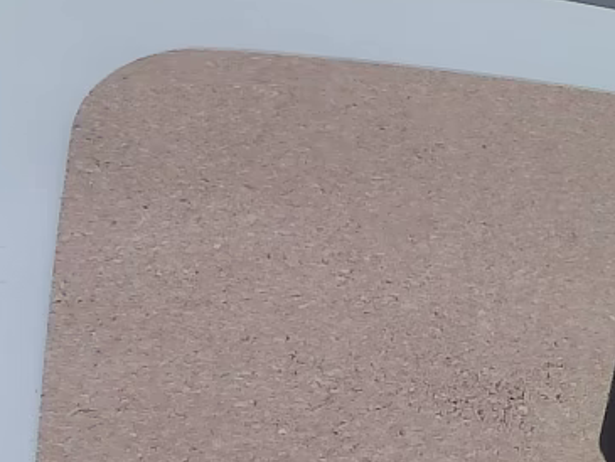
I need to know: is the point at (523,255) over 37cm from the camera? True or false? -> False.
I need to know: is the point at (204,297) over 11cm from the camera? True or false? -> True.
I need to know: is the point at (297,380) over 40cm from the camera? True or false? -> False.
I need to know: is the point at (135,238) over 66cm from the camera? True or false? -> False.
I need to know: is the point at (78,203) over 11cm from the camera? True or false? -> True.
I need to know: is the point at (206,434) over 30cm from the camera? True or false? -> False.
